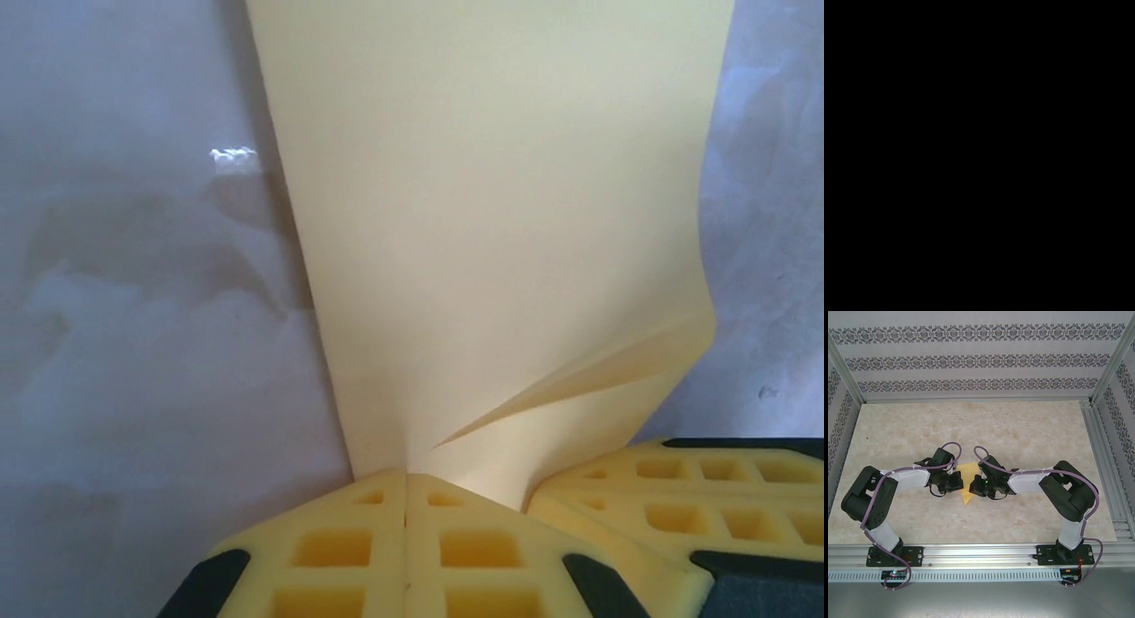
<question>What's the planar correction from the current tool axis to the paper @ column 490, row 232, in mm? Answer in a sentence.</question>
<answer>14 mm to the right and 46 mm up should do it.</answer>
<question>How far ahead of the fingertips, along the gripper's axis, is the paper @ column 490, row 232, in mm? Tell me briefly.</question>
<answer>17 mm forward.</answer>
